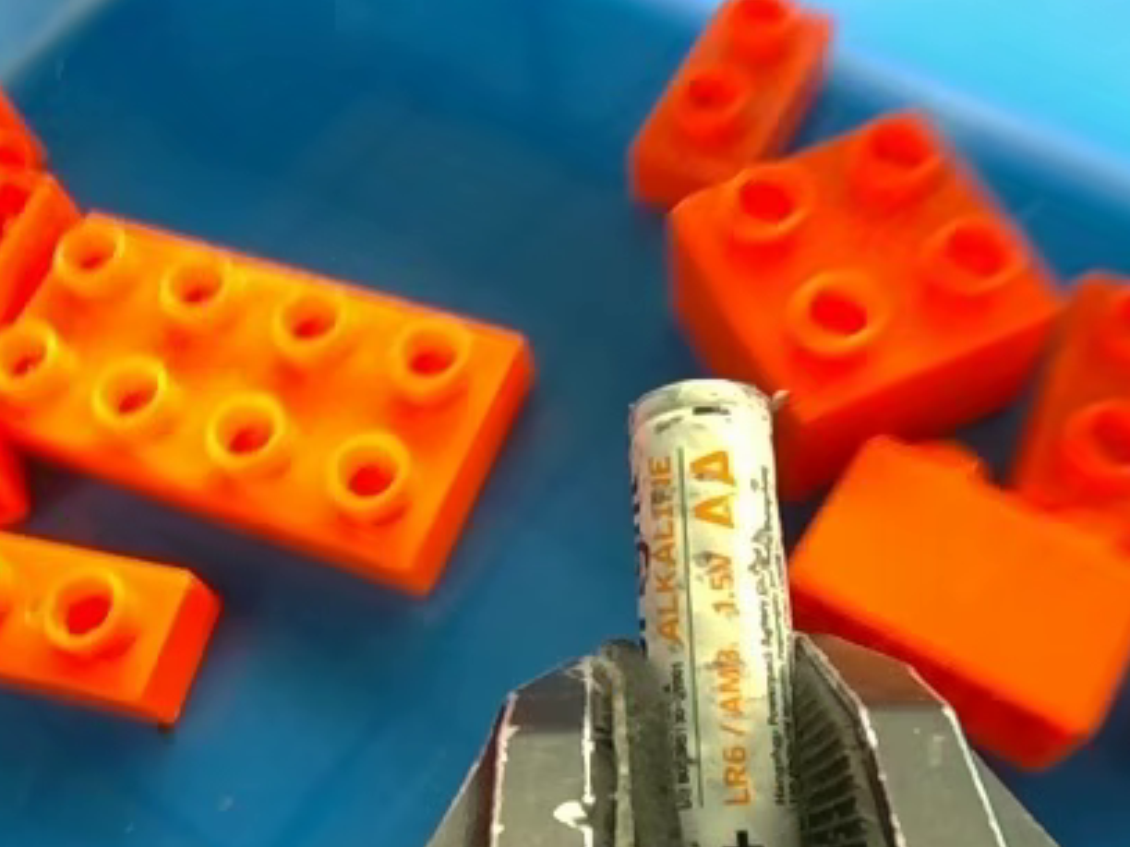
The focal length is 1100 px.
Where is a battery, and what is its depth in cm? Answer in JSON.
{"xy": [713, 635], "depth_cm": 9.2}
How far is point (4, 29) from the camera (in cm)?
15.8
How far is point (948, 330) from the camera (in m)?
0.113
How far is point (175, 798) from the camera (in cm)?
11.8
